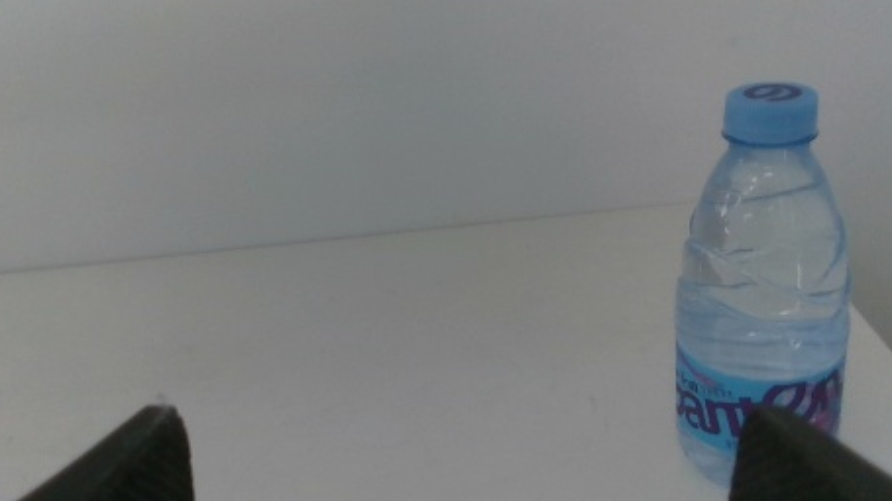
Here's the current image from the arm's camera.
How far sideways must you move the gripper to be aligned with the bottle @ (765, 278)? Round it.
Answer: 13 centimeters right, more or less.
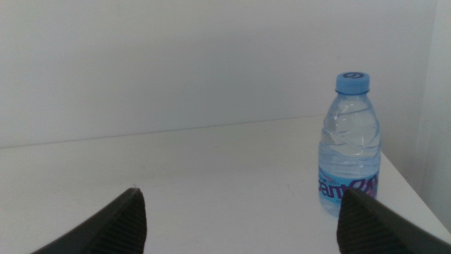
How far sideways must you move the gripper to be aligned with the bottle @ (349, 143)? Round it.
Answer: 12 centimeters right, more or less.
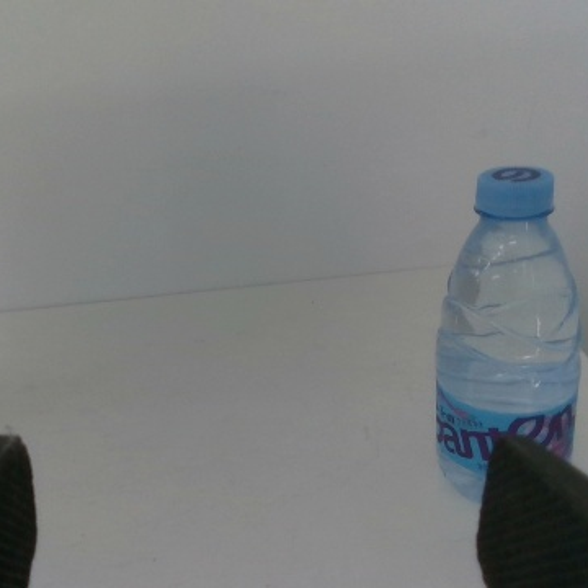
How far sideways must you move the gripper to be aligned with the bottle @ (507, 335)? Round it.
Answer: 12 centimeters right, more or less.
